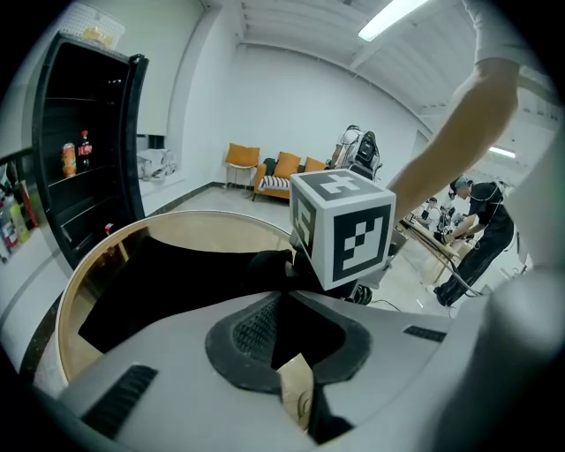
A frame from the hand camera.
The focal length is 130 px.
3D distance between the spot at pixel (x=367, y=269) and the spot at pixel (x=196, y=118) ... 6.6 feet
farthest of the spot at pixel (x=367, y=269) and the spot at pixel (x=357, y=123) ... The spot at pixel (x=357, y=123)
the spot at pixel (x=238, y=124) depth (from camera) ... 6.2 feet
